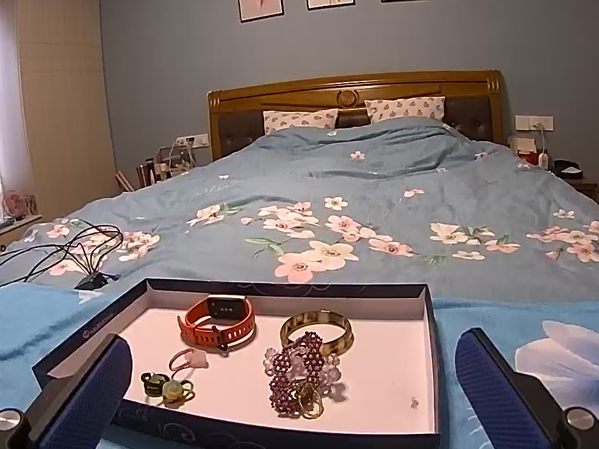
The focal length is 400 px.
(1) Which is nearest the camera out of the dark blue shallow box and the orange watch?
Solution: the dark blue shallow box
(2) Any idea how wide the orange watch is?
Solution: 2.7 inches
